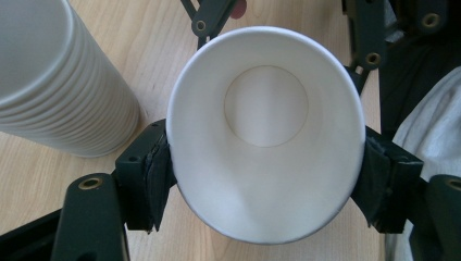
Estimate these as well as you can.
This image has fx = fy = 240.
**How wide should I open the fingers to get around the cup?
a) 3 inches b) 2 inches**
a

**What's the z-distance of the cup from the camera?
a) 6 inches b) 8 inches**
a

